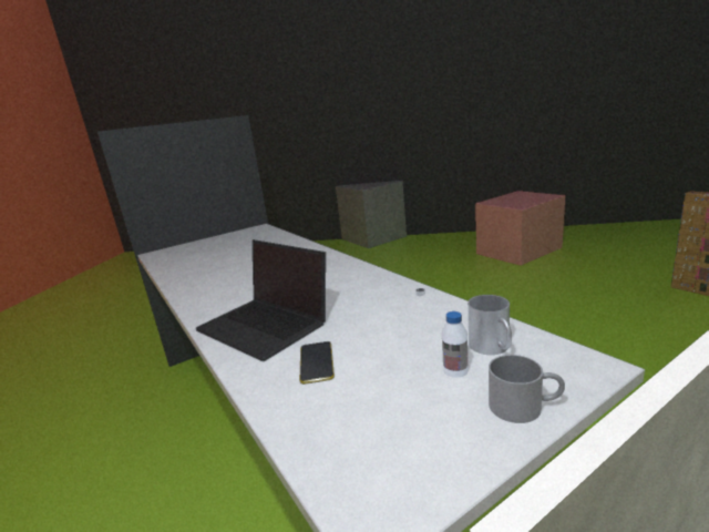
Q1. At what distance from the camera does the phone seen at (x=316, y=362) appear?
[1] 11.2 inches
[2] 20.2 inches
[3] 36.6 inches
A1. 3

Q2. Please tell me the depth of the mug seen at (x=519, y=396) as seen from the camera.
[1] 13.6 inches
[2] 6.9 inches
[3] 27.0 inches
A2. 3

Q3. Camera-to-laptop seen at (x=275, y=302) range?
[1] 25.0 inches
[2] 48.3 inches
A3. 2

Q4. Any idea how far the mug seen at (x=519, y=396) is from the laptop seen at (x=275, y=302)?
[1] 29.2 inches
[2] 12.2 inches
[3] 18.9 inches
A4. 1

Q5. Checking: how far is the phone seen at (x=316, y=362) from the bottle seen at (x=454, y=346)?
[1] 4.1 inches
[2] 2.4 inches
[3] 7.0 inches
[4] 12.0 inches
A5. 4

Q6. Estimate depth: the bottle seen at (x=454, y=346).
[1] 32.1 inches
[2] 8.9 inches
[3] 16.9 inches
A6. 1

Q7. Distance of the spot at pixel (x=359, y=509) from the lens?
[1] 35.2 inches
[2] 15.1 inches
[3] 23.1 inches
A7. 3

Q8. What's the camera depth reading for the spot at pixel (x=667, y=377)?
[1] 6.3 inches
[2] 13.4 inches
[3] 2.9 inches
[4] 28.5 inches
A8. 2

